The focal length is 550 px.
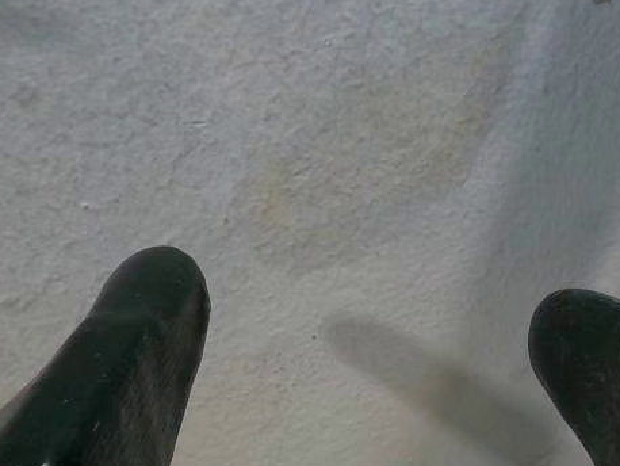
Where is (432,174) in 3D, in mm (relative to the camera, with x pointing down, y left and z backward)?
(-15, -32, -141)

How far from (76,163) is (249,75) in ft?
0.129

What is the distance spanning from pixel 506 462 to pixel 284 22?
190 mm

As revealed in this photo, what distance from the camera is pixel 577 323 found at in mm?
87

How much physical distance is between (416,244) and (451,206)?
1.4 centimetres

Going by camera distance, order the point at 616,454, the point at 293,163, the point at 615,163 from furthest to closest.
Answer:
the point at 615,163
the point at 293,163
the point at 616,454

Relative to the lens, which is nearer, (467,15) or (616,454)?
(616,454)

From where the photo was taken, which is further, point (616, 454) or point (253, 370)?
point (253, 370)

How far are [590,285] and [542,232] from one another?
3.4 cm

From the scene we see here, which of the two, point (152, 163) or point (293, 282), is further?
point (293, 282)

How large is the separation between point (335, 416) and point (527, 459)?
9.6 cm

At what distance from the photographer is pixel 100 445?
60 mm

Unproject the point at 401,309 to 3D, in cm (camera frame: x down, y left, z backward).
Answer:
(2.3, -2.8, -16.4)

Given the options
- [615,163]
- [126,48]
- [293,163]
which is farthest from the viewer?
[615,163]

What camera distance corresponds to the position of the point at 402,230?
149mm

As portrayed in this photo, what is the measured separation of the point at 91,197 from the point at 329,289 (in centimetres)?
6.5

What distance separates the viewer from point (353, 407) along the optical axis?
18.0 centimetres

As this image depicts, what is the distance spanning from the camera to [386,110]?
129mm

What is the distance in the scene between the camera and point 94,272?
12.7 cm

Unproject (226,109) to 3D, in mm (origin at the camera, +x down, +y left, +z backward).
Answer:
(-26, 17, -118)

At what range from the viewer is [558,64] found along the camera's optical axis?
13.6 cm

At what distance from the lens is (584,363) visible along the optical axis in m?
0.084

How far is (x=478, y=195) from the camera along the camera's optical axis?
149mm
